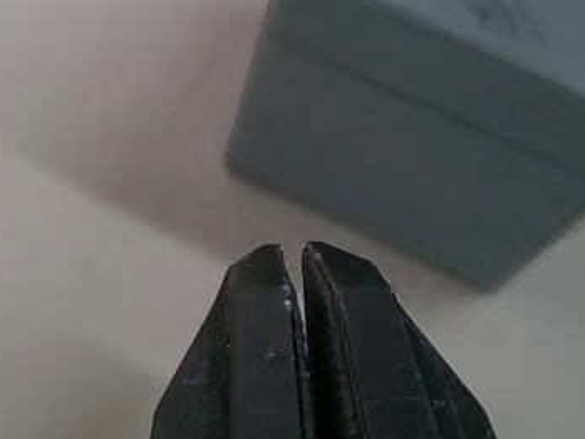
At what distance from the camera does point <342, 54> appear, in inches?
4.6in
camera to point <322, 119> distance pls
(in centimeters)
12.8cm
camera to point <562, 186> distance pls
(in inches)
5.0in
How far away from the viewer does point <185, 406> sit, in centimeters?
6.6cm
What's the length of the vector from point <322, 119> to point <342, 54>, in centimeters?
1.5cm
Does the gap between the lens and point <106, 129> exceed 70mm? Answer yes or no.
yes
